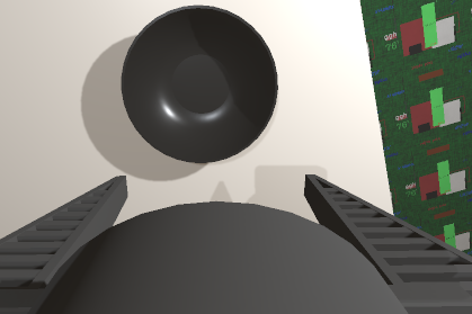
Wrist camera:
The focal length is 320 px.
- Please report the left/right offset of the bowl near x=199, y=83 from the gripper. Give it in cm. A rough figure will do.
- Left by 2 cm.
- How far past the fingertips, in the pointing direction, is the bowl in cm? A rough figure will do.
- 29 cm.
